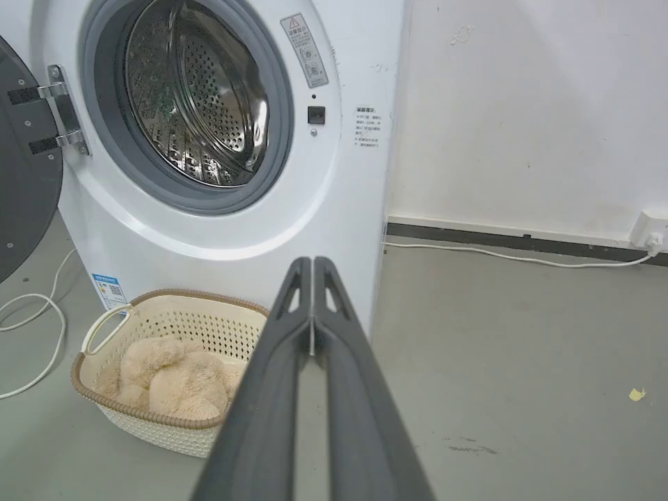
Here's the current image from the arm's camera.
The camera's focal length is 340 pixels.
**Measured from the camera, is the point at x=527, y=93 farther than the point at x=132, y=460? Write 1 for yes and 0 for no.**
1

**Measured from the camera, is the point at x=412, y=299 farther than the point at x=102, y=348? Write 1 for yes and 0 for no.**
1

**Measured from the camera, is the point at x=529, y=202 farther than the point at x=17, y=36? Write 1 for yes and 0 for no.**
1

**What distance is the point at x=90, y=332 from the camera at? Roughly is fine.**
About 52 centimetres from the camera.

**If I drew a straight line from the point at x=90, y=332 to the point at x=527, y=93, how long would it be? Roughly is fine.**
Roughly 104 centimetres in a straight line.

